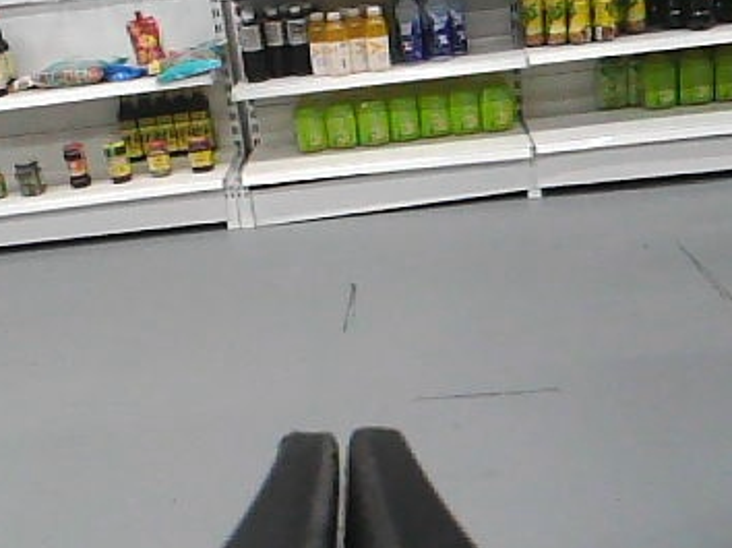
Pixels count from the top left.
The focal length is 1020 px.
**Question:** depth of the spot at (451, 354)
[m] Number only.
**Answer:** 2.22

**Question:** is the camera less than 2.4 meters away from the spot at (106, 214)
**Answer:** No.

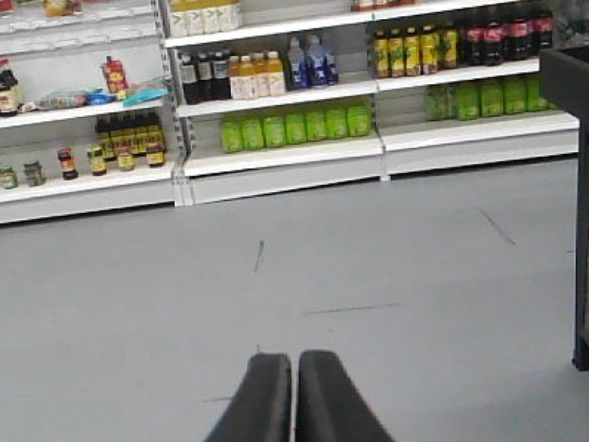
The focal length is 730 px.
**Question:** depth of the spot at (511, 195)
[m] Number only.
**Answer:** 2.90

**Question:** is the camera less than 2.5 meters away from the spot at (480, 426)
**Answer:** Yes.

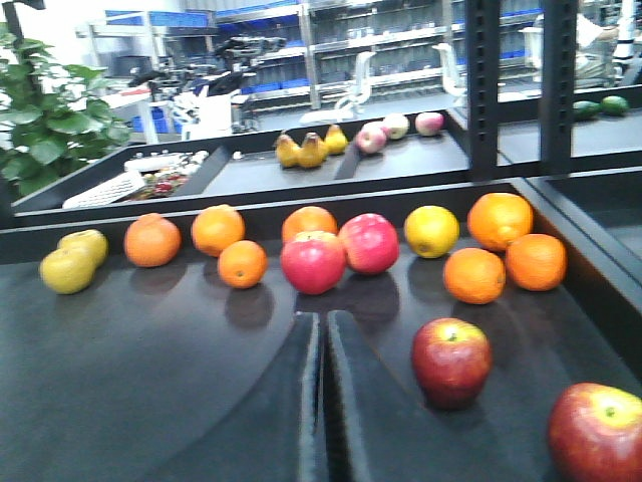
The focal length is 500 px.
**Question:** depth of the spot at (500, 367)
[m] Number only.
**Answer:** 0.54

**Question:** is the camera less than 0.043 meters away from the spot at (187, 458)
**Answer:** No.

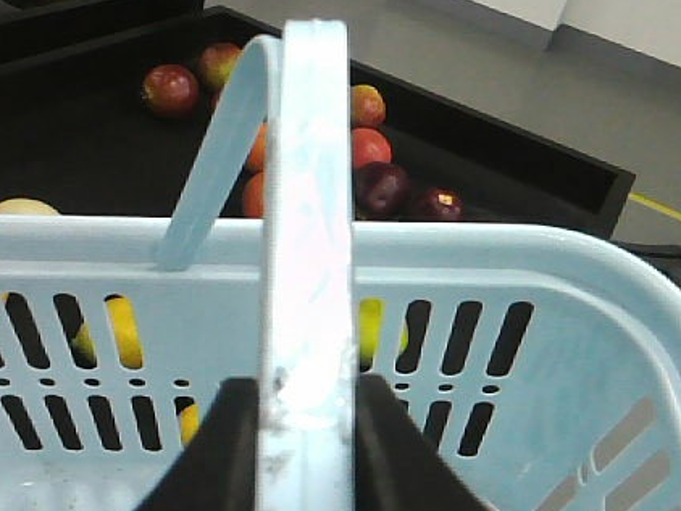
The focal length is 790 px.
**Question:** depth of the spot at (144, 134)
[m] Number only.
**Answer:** 1.07

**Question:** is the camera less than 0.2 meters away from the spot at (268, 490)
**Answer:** Yes.

